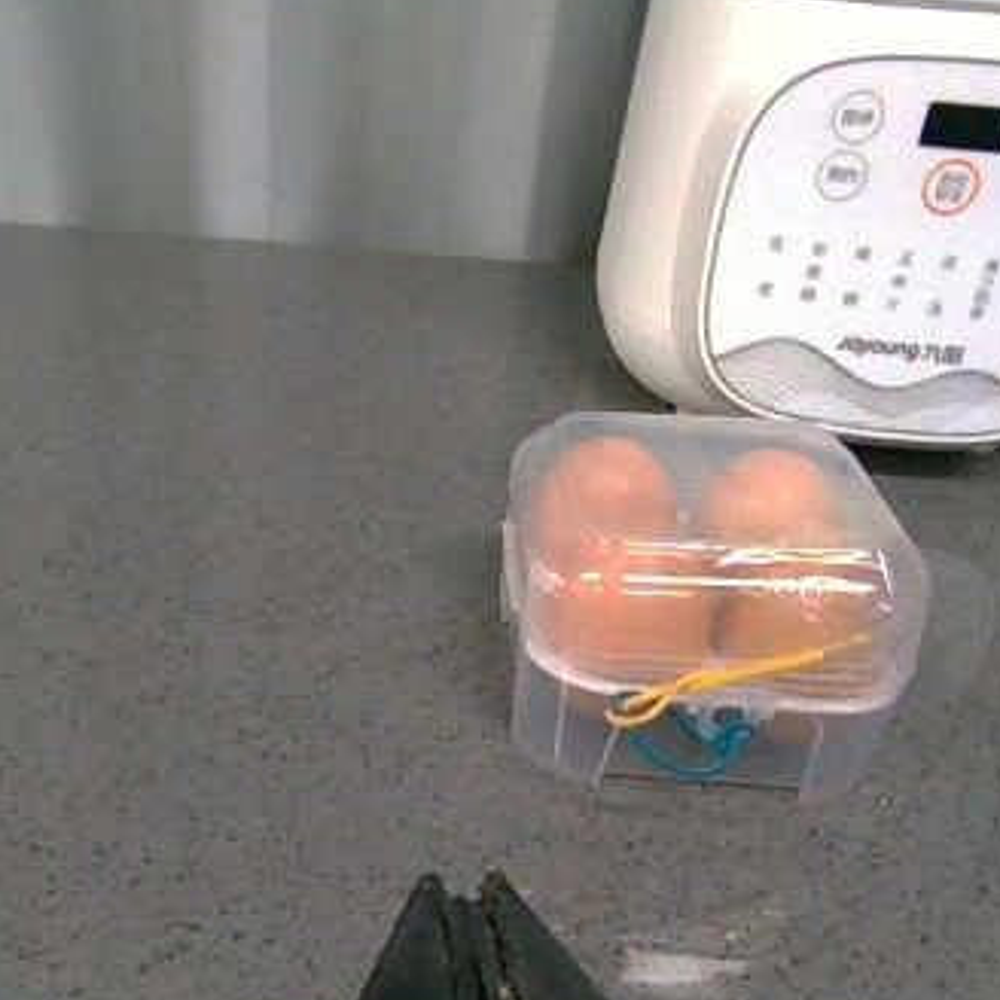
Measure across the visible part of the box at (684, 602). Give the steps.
Real size ≈ 10.4 cm
Edge pixels: (503, 590), (926, 618)
Apparent size = √((926 - 503)² + (618 - 590)²) = 424 px
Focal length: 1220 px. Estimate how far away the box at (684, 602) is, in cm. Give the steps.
Depth = focal length · real size / apparent size = 1220 · 10.4 / 424 = 29.9 cm
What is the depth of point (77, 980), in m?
0.26
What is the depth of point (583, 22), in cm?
65.5
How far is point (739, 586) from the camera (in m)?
0.30
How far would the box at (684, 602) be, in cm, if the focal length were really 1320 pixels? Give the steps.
Depth = focal length · real size / apparent size = 1320 · 10.4 / 424 = 32.4 cm
